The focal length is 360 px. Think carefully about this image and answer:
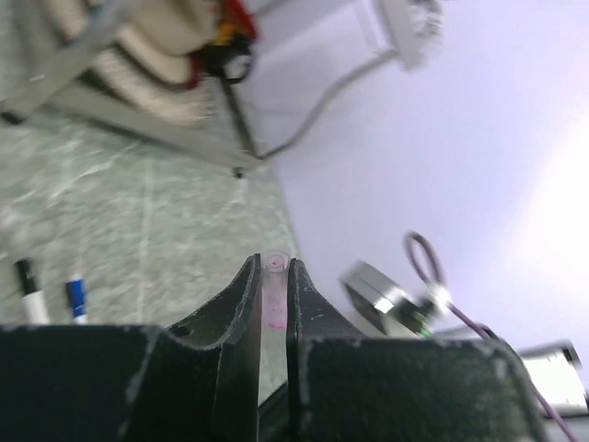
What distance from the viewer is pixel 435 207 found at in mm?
754

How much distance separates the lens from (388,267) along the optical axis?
794 mm

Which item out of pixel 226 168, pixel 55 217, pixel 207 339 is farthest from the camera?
pixel 226 168

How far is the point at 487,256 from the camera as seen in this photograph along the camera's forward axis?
2.355 feet

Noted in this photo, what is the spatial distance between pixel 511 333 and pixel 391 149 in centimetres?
44.3

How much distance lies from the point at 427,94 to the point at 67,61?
0.673 meters

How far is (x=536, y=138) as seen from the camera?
2.236 feet

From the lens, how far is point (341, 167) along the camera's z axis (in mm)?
832

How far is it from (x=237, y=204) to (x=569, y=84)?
651 millimetres

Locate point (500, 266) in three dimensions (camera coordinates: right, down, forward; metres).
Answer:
(0.410, 0.086, 0.709)

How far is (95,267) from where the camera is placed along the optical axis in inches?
14.45

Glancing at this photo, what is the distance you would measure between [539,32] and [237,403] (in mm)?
870

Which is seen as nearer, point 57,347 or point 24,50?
point 57,347

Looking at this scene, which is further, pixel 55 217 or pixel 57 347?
pixel 55 217

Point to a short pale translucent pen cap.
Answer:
[274, 299]

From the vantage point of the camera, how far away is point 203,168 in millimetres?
599

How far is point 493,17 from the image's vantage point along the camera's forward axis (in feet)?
2.311

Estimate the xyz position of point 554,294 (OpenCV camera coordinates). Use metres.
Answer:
(0.495, 0.134, 0.674)
